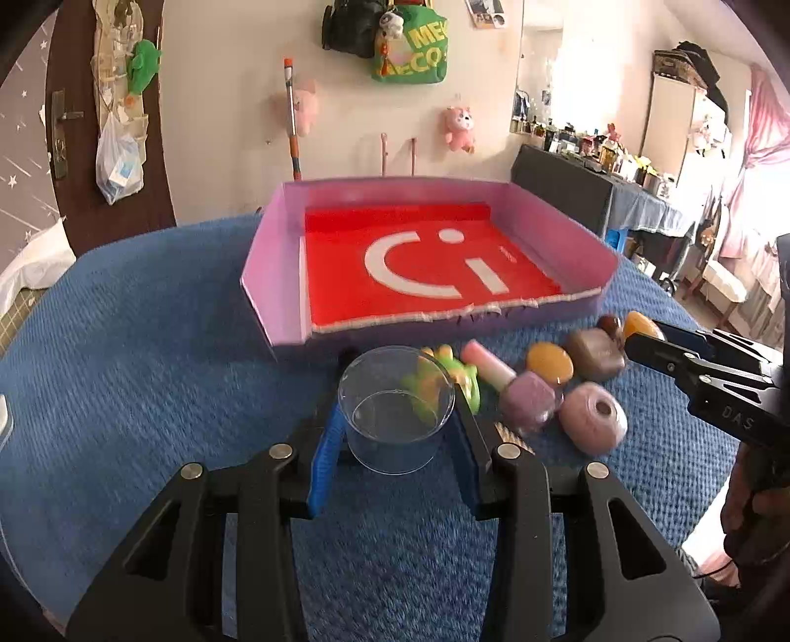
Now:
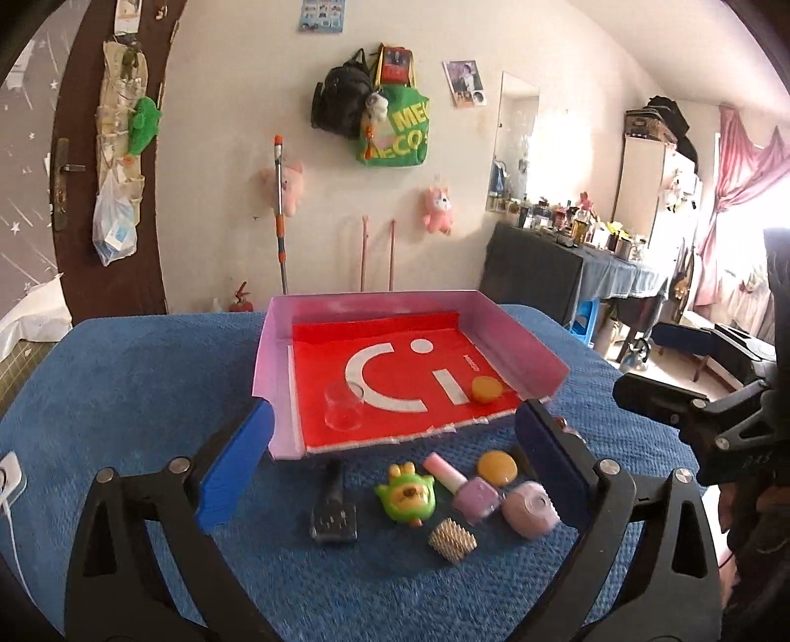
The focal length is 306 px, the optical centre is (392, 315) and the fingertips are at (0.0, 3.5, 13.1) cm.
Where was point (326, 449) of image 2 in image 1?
[339, 326]
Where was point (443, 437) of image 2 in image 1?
[485, 319]
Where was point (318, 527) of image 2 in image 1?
[328, 427]
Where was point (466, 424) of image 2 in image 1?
[512, 306]
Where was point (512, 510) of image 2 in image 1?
[572, 416]
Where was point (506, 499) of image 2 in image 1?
[565, 401]
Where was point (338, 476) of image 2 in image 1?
[354, 367]
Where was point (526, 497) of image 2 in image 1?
[588, 400]
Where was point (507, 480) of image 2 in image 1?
[560, 381]
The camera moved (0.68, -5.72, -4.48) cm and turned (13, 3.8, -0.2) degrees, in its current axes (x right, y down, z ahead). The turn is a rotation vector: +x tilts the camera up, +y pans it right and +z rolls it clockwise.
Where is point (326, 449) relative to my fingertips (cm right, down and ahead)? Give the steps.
Same point in image 1: (339, 326)
Lens distortion: too large to triangulate
Depth ≈ 21.6 cm
Right of the camera ≈ -5.1 cm
Down from the camera ≈ 10.3 cm
Offset = (right, down, depth) - fingertips = (-5.1, 10.3, 21.6) - (0.0, 3.5, 13.1) = (-5.1, 6.8, 8.5) cm
Between the fingers? no
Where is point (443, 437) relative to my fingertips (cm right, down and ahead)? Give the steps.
Same point in image 1: (485, 319)
Lens distortion: too large to triangulate
Depth ≈ 25.9 cm
Right of the camera ≈ 4.6 cm
Down from the camera ≈ 11.0 cm
Offset = (right, down, depth) - fingertips = (4.6, 11.0, 25.9) - (0.0, 3.5, 13.1) = (4.6, 7.5, 12.8) cm
Between the fingers? no
